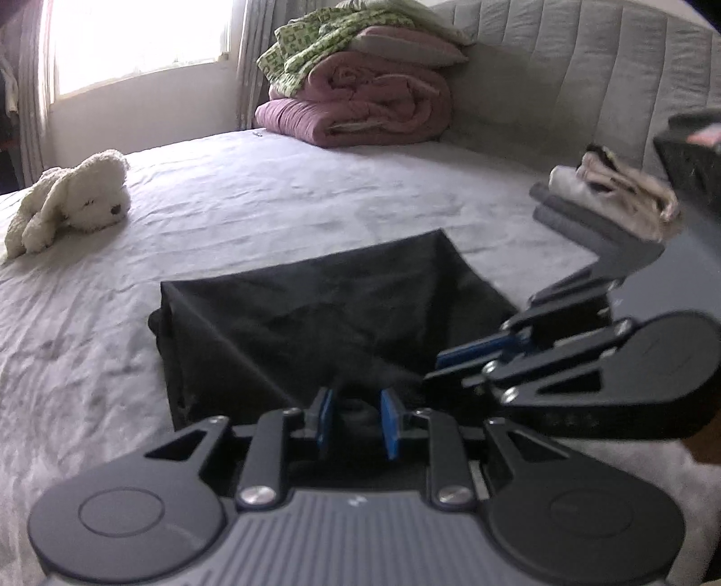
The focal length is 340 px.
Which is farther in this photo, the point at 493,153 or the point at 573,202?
the point at 493,153

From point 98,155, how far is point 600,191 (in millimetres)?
745

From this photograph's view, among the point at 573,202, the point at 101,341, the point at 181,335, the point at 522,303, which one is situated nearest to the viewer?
the point at 181,335

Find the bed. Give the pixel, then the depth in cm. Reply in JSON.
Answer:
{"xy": [271, 189], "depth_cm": 51.0}

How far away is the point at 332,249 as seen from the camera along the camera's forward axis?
342 mm

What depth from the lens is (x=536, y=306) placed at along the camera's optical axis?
165 millimetres

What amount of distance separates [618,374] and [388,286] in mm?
177

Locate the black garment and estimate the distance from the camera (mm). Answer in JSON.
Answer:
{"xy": [334, 311], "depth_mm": 215}

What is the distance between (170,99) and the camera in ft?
5.55

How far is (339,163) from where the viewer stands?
67.2 centimetres

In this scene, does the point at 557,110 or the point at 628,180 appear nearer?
the point at 628,180

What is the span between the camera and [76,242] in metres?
0.36

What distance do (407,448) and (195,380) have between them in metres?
0.12

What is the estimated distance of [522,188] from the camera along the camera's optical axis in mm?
607

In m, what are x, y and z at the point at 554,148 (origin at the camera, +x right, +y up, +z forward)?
(0.531, 0.451, 0.706)

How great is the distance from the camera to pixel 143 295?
0.26m

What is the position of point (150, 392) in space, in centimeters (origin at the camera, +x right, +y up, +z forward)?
(-12.8, -4.7, 17.7)

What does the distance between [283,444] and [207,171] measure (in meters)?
0.73

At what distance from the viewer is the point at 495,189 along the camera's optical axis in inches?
22.60
